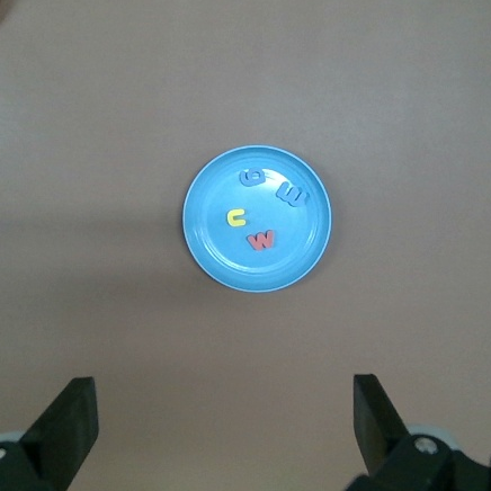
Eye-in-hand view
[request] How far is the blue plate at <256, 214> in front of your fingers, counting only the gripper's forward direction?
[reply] about 43.9 cm
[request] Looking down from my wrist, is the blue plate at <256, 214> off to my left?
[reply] no
